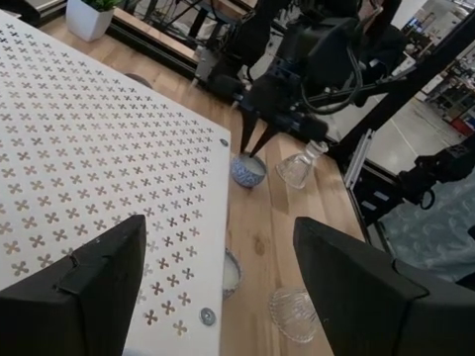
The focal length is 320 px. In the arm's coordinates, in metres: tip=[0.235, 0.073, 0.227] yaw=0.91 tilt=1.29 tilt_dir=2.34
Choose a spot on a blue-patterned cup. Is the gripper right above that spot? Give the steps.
Blue-patterned cup: at (248, 171)
Where the gripper would land: (151, 333)
Error right in the image ≈ 0.170 m
Error up in the image ≈ 0.355 m
Image right, in the arm's axes = (cos(yaw), sin(yaw)) = (cos(0.91), sin(0.91)) = (0.614, 0.790)
Image up, in the arm's axes = (-sin(yaw), cos(yaw)) = (-0.790, 0.614)
Move = error right × image right + error up × image up = 0.170 × (0.614, 0.790) + 0.355 × (-0.790, 0.614) = (-0.176, 0.352) m
Goal = tip + move = (0.235, 0.073) + (-0.176, 0.352) = (0.059, 0.425) m
Distance to move = √((-0.176)² + 0.352²) = 0.394 m
Lined up (within 0.02 m)? 0.394 ≥ 0.02, so no
